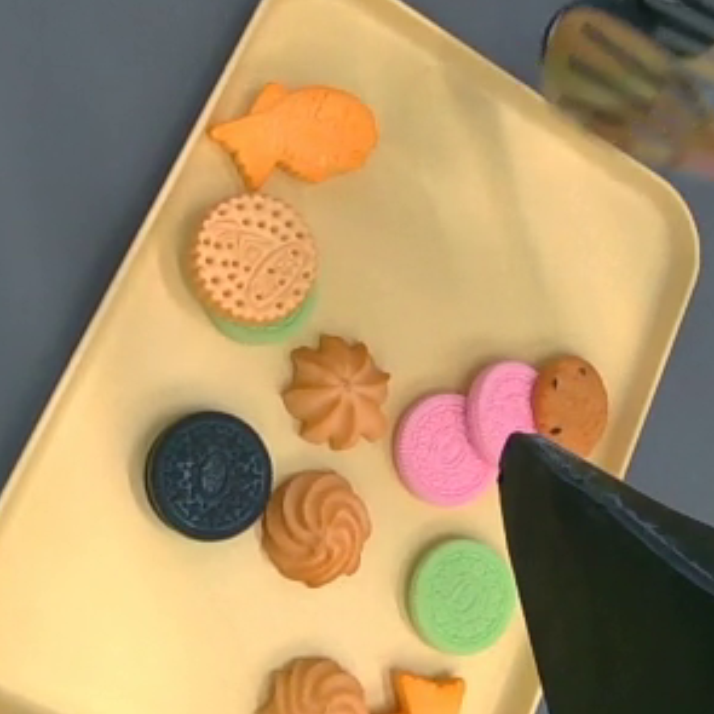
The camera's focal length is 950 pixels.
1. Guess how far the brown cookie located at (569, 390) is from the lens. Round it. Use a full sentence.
From the lens, the brown cookie located at (569, 390) is about 38 centimetres away.
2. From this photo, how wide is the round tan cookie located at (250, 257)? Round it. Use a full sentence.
The true width of the round tan cookie located at (250, 257) is 5 centimetres.
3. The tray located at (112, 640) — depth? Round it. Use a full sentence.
The estimated depth of the tray located at (112, 640) from the camera is 33 centimetres.
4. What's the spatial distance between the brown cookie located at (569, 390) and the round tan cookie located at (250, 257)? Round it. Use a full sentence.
From the brown cookie located at (569, 390) to the round tan cookie located at (250, 257) it is 14 centimetres.
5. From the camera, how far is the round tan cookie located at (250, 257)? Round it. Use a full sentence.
Measured from the camera, the round tan cookie located at (250, 257) is 34 centimetres away.
